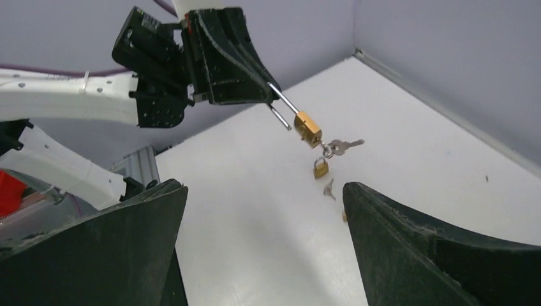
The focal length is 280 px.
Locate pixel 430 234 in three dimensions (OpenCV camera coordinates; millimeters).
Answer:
(44, 23, 74)

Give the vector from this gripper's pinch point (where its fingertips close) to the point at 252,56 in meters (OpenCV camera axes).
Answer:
(-0.014, -0.118, 0.138)

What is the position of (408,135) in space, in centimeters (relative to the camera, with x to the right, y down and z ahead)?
(32.9, -3.8, 64.3)

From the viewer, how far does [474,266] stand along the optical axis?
0.056 m

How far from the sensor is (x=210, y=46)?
0.958 ft

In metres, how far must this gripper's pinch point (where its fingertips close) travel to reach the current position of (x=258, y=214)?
0.478

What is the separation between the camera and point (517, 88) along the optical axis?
0.517 m

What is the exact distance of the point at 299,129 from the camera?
0.252m

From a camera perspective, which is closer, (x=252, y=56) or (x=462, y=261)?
(x=462, y=261)

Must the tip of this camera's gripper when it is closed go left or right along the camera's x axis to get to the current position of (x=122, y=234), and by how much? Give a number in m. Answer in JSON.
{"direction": "left", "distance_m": 0.043}

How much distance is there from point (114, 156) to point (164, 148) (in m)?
0.145

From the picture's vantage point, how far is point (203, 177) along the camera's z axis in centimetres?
71.8

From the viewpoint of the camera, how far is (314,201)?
0.597 metres

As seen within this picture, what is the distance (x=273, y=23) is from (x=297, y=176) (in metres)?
0.430

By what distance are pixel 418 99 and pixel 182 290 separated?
2.343 ft

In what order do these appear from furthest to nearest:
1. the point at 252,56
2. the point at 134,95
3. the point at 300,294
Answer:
the point at 300,294 > the point at 134,95 > the point at 252,56

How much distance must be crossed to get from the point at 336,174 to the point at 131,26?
48.4 centimetres

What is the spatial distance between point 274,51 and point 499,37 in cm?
52.2

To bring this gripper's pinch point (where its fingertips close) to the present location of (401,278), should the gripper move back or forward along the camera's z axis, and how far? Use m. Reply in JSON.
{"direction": "back", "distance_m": 0.064}

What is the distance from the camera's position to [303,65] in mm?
893

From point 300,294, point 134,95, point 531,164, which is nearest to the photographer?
point 134,95

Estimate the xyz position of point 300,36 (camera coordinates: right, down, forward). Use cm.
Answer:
(9.7, -34.4, 82.1)

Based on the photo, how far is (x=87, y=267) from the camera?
6.8 centimetres

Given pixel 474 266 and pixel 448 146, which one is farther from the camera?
pixel 448 146

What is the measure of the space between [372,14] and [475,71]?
0.329m

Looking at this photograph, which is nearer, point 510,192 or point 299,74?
point 510,192

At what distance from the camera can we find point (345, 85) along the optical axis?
0.809 meters
